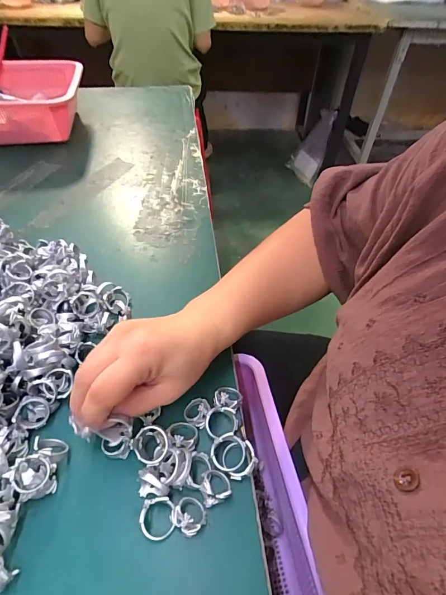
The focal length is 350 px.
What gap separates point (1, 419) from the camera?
0.28 meters

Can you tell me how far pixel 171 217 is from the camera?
48.5 centimetres

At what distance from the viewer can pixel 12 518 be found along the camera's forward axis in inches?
9.17

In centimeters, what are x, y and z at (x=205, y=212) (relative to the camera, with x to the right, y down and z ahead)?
(-2.4, -12.0, 49.6)

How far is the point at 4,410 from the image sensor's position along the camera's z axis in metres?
0.28

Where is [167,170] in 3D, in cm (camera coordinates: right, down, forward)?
(-9.0, -20.5, 57.2)

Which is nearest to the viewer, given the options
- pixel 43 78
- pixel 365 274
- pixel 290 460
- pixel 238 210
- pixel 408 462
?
pixel 408 462

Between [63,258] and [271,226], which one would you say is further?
[271,226]

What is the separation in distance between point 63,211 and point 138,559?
0.44 meters

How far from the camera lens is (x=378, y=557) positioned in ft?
0.61

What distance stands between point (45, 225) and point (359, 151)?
1.98m

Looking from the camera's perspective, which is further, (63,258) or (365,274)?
(63,258)

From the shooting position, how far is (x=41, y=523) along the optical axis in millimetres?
244

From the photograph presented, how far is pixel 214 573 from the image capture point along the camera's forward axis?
227 millimetres

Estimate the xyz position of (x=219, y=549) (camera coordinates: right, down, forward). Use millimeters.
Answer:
(-2, 169, 236)

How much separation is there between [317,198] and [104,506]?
311 millimetres

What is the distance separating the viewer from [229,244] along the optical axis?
1378 millimetres

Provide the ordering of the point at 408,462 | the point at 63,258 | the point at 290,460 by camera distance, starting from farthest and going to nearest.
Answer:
the point at 63,258 > the point at 290,460 > the point at 408,462

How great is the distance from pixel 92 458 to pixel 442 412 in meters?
0.24

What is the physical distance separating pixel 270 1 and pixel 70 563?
2.00 meters

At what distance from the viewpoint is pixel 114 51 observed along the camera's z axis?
3.612 feet

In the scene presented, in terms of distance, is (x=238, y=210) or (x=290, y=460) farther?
(x=238, y=210)

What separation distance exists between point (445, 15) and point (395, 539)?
6.823 feet
